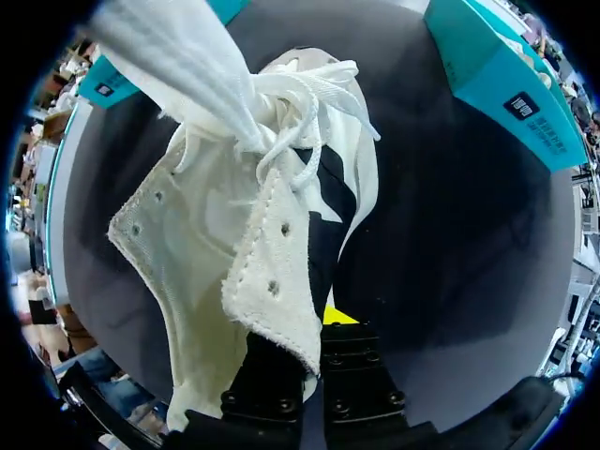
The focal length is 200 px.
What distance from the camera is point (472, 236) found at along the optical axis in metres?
0.184

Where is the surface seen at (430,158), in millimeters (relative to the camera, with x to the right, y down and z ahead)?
(135, -82, 187)

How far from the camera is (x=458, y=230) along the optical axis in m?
0.186

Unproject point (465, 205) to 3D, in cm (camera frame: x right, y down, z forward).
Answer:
(18.3, -3.0, 18.5)

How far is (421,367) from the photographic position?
185 millimetres

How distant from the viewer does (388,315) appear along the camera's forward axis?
0.189m

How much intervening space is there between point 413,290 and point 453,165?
15.6 centimetres

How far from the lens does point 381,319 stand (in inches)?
7.44

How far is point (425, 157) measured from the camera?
18.7 cm

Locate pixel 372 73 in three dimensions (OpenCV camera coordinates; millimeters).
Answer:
(77, -205, 189)

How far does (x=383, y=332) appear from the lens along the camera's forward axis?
0.188m

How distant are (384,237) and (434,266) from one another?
0.071 metres

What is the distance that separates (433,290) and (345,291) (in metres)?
0.104

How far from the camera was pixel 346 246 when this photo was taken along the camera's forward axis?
0.192 m

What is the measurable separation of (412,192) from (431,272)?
0.090 m

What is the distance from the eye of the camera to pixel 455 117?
0.184m

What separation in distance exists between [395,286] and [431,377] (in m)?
0.172

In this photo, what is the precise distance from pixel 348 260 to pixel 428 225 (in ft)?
0.318
